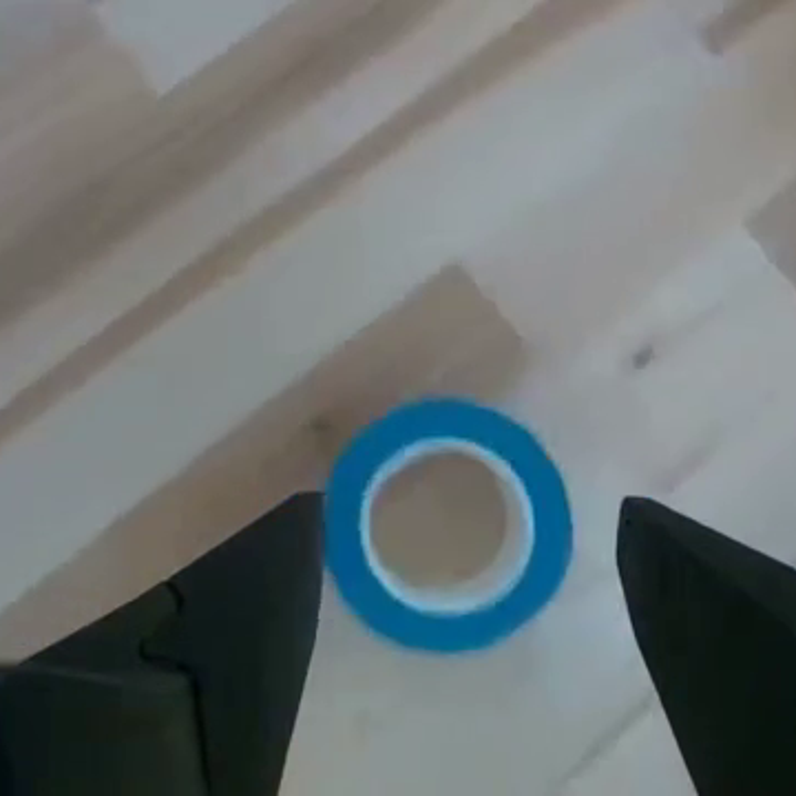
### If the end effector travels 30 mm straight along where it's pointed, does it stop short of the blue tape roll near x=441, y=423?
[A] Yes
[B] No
[A]

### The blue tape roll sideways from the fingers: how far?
2 mm to the left.

